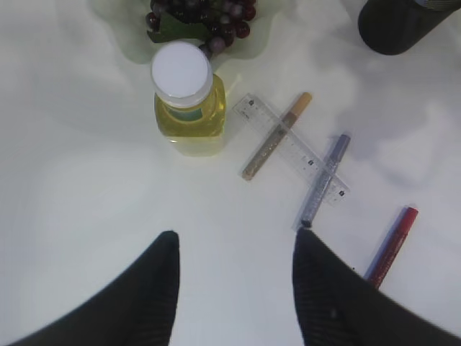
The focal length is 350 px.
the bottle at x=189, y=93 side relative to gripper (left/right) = left
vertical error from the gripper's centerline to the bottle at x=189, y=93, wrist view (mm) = 31 up
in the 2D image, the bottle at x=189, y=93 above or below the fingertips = above
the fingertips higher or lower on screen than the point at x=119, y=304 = higher
